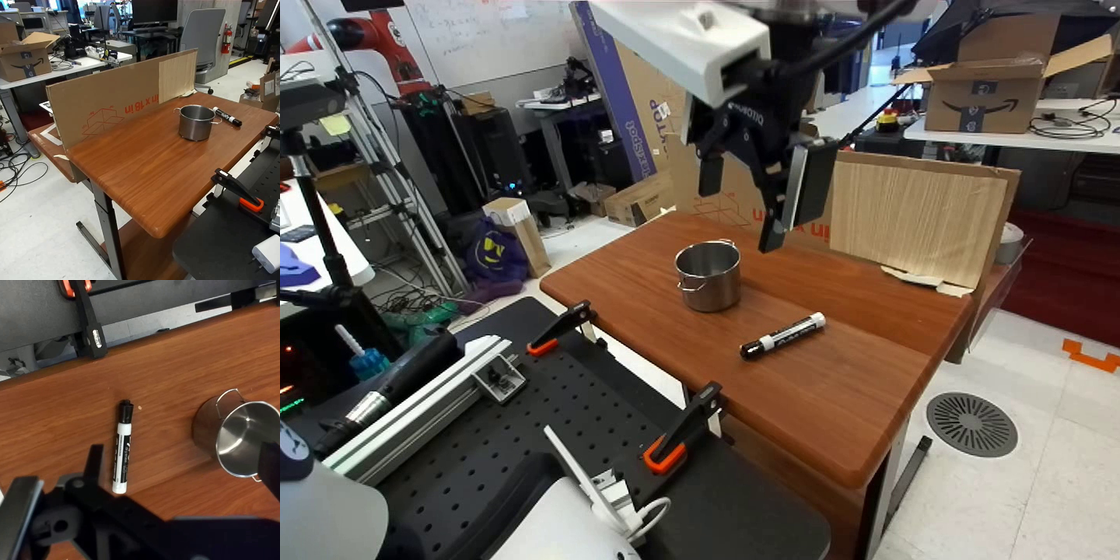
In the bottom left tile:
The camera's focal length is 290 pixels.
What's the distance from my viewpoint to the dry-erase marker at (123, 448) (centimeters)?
The depth is 36.3 centimeters.
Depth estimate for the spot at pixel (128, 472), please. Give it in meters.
Close to 0.389 meters.
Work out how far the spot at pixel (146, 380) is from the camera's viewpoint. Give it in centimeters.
Roughly 36.0 centimeters from the viewpoint.
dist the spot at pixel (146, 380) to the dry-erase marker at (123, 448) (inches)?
Looks like 3.6 inches.
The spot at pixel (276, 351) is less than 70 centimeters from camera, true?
Yes
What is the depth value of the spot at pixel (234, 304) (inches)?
It's roughly 16.7 inches from the lens.
